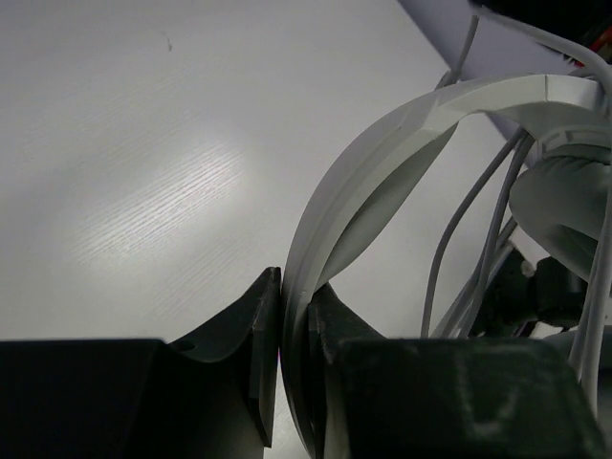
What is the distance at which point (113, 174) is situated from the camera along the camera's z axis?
39.3 cm

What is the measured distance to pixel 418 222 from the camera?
558 millimetres

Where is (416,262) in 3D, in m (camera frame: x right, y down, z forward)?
(0.154, 0.039, 0.534)

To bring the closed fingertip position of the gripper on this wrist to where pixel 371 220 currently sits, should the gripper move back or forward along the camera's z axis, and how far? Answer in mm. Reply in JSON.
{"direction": "back", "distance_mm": 31}

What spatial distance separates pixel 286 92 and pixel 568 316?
1.517 ft

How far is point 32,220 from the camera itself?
0.349 m

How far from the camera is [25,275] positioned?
335mm

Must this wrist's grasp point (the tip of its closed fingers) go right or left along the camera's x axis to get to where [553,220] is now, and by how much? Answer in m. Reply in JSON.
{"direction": "right", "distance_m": 0.102}

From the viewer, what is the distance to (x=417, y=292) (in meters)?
0.520

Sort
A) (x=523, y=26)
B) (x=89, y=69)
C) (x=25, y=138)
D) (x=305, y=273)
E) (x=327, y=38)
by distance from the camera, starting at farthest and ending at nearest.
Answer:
(x=327, y=38)
(x=89, y=69)
(x=25, y=138)
(x=523, y=26)
(x=305, y=273)

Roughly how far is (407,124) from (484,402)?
0.291ft

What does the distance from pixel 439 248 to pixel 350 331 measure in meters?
0.498

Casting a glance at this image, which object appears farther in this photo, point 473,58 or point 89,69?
point 473,58

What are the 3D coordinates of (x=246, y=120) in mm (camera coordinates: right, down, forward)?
(-80, -147, 481)

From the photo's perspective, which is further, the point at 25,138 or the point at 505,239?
the point at 505,239

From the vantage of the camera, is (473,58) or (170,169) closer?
(170,169)

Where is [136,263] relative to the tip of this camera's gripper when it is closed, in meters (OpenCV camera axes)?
(-0.169, 0.013, 0.228)

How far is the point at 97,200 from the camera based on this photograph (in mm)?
379

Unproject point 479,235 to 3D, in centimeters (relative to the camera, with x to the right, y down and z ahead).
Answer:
(27.8, 0.1, 60.6)

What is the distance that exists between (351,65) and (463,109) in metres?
0.541

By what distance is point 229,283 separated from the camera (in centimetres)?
41.3

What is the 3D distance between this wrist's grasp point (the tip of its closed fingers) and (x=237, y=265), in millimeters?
284

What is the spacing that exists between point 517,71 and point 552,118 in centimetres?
64.4

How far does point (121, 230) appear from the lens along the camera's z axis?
38.1cm

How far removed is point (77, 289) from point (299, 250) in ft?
1.052

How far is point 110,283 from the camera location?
36.3 cm

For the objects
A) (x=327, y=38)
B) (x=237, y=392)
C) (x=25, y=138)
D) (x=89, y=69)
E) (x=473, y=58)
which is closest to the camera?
(x=237, y=392)
